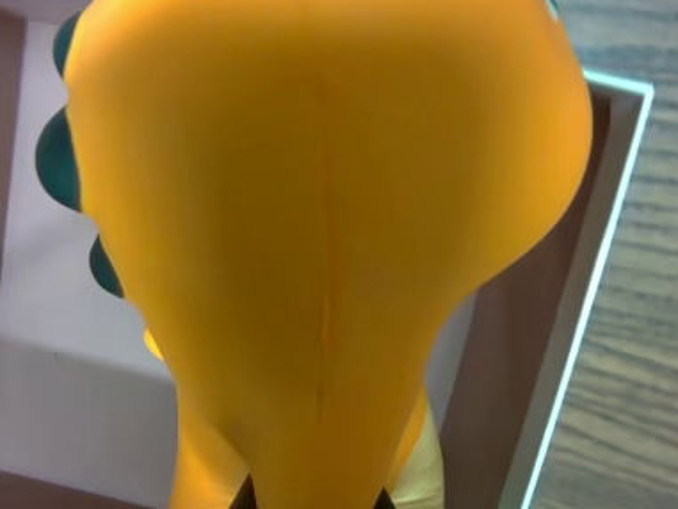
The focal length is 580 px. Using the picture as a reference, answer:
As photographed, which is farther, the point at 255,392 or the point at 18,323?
the point at 18,323

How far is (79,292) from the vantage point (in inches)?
8.91

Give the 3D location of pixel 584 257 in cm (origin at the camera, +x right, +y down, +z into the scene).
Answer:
(5.9, 0.1, 14.3)

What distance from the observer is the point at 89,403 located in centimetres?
23.4

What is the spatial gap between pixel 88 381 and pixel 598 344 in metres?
0.20

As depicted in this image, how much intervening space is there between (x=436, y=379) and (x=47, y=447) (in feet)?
0.55

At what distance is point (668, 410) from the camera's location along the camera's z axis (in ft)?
0.73

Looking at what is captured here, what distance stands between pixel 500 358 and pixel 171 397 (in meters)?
0.13

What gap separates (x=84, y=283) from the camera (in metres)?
0.23

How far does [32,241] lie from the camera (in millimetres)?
224

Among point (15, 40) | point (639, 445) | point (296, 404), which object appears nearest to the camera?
point (296, 404)

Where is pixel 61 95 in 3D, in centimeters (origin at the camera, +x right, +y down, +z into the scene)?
(-10.5, -6.0, 21.3)

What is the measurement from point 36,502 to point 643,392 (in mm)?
248

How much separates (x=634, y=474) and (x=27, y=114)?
0.896ft

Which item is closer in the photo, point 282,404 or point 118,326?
point 282,404

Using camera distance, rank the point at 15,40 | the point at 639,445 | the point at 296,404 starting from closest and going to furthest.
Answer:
the point at 296,404 → the point at 15,40 → the point at 639,445

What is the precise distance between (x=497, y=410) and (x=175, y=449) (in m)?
0.14

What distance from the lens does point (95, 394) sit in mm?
233

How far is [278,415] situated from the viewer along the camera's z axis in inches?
2.73

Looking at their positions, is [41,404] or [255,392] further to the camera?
[41,404]

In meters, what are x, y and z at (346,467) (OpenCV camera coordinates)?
(0.001, 0.026, 0.069)

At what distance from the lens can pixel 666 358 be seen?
22.1 centimetres

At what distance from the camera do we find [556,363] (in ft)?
0.48
